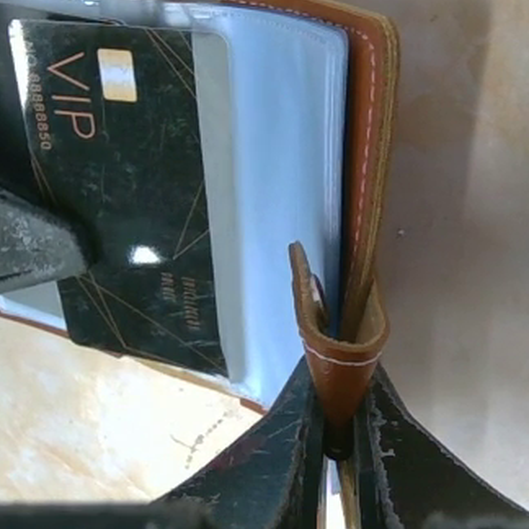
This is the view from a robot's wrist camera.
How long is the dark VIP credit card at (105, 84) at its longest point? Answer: 84 millimetres
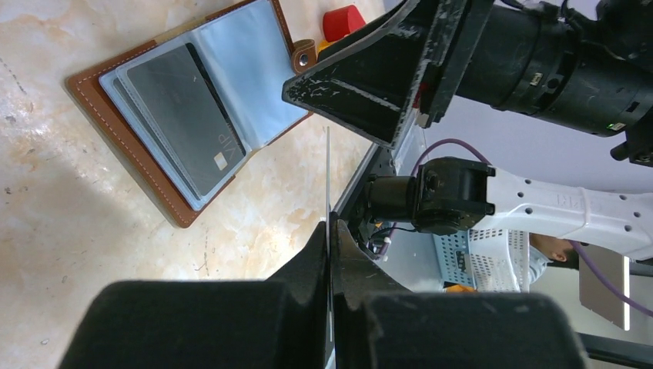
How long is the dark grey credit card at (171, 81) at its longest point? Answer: 85 millimetres
